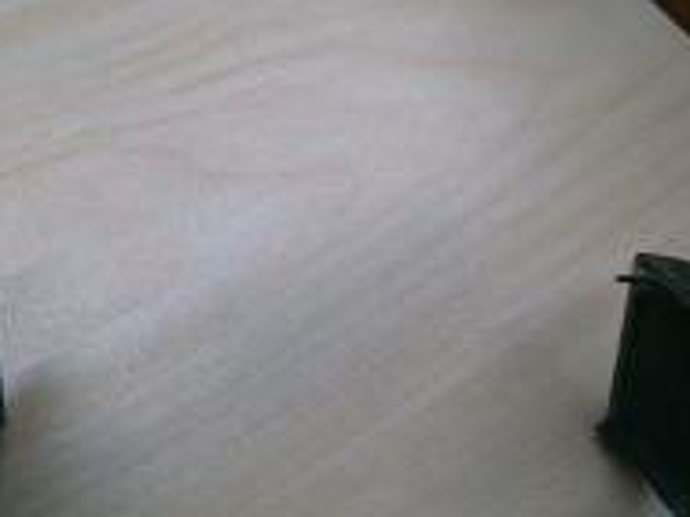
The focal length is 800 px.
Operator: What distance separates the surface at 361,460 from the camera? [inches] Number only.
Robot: 4.0
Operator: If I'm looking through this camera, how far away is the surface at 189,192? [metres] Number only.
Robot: 0.117
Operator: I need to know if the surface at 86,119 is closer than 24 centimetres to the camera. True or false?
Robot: true
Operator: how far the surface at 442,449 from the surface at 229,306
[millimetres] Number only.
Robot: 34
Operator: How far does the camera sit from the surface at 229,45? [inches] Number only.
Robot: 5.2
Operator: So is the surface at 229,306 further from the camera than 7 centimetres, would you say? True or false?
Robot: true
